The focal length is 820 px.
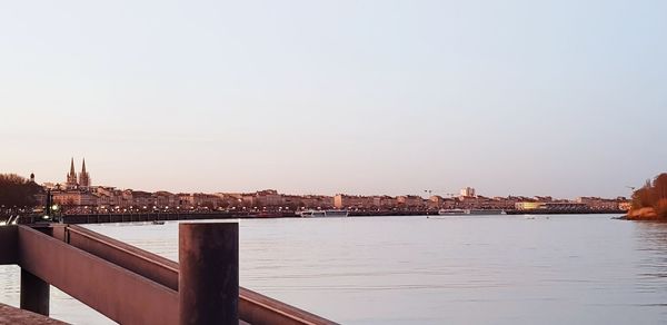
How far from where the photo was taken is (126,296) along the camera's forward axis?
7.42 m

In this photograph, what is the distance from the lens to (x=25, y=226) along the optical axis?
37.0 feet

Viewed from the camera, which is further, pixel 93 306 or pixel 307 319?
pixel 93 306

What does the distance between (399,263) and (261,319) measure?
4282cm

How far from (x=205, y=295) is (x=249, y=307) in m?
3.07

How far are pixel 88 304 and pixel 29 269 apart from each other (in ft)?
9.58

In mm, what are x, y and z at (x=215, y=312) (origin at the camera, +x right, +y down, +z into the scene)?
(-565, 714, 3902)

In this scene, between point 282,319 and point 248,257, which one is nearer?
point 282,319

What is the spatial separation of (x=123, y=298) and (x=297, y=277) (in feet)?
105

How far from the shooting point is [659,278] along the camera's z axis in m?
37.4

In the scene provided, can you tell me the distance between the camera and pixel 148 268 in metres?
8.34

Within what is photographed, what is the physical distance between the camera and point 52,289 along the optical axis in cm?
3141

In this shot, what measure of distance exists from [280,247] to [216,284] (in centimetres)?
6827

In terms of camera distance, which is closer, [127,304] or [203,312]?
[203,312]

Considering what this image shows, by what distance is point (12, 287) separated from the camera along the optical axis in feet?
102

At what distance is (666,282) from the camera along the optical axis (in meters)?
35.6

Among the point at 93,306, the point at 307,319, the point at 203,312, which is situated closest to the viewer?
the point at 203,312

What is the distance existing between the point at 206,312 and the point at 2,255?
27.3 feet

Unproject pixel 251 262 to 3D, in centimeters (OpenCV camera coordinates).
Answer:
(-517, 629, 5169)

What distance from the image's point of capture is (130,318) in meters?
7.21

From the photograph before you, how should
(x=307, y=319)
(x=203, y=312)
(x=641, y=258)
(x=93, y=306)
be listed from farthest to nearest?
(x=641, y=258)
(x=93, y=306)
(x=307, y=319)
(x=203, y=312)

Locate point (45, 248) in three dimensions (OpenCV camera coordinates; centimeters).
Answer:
(-353, 105, 999)

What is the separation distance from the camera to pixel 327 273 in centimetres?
4150
